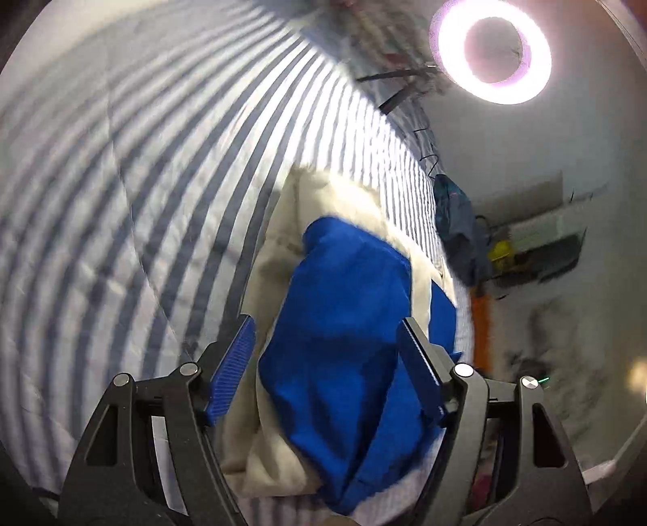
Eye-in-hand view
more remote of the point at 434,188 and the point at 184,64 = point at 434,188
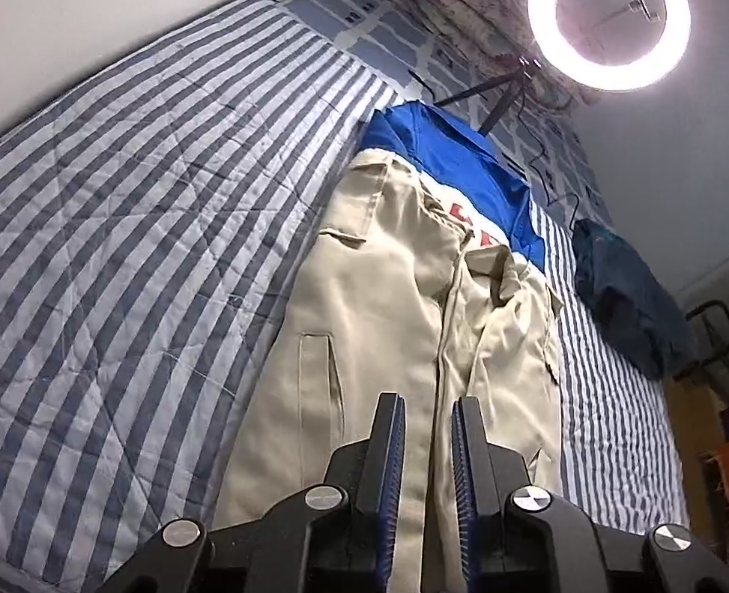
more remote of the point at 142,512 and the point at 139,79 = point at 139,79
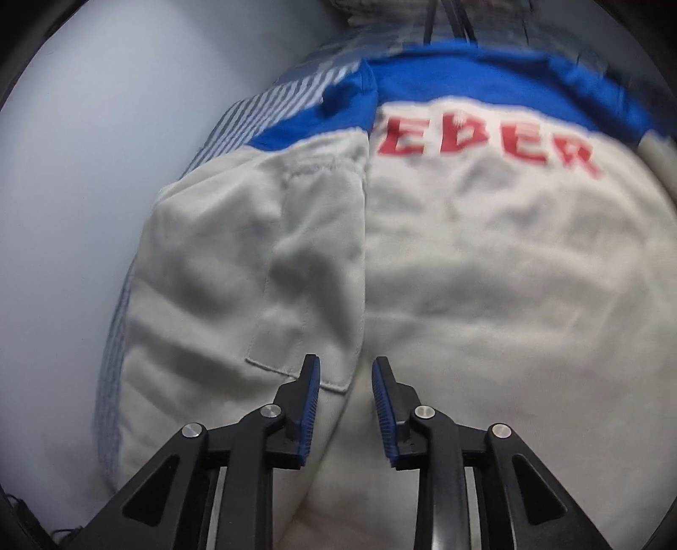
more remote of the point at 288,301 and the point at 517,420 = point at 288,301
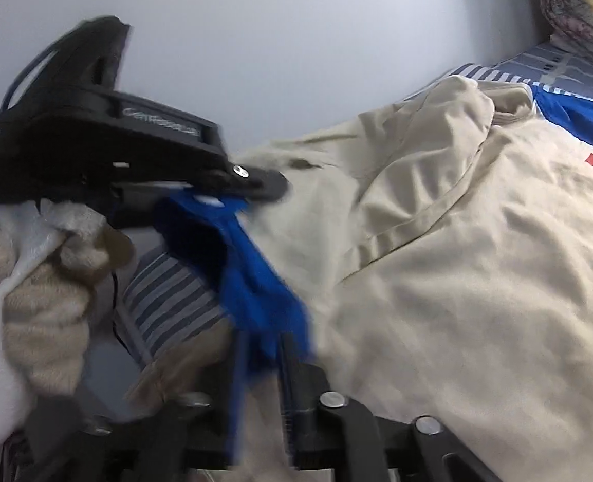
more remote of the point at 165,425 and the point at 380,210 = point at 380,210
